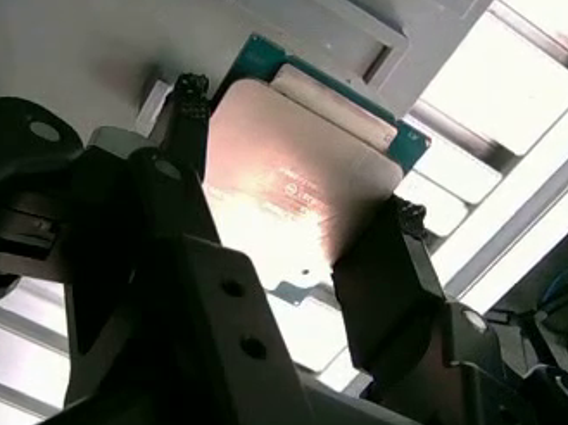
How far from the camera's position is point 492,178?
246 millimetres

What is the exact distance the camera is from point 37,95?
0.706 feet

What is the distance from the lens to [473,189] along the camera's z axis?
24.9 centimetres

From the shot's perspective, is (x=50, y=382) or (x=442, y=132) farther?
(x=50, y=382)

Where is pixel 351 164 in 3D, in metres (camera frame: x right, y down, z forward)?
(0.014, -0.010, 0.147)

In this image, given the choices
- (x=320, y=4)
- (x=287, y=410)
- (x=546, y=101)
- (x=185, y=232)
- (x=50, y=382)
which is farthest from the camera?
(x=50, y=382)

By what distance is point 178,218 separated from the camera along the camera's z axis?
0.321 feet

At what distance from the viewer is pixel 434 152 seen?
0.241 m

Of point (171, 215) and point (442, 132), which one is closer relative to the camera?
point (171, 215)

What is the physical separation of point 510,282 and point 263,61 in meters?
0.172

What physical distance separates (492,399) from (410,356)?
28 millimetres

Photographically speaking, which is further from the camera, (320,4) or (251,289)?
(320,4)

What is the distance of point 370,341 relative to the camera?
135 mm

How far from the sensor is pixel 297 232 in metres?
0.154

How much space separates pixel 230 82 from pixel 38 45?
0.327 feet

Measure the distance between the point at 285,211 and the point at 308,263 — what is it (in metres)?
0.015

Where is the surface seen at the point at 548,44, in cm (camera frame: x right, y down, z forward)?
(8.3, -5.3, 22.4)

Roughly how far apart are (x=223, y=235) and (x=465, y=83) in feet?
0.378

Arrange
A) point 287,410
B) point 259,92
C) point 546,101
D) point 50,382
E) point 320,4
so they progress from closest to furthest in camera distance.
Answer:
1. point 287,410
2. point 259,92
3. point 320,4
4. point 546,101
5. point 50,382

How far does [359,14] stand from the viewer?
0.645 feet

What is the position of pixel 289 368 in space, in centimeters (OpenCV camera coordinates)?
(0.1, 1.8, 7.8)

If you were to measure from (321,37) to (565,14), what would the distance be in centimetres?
7.8

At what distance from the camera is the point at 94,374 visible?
0.096 meters
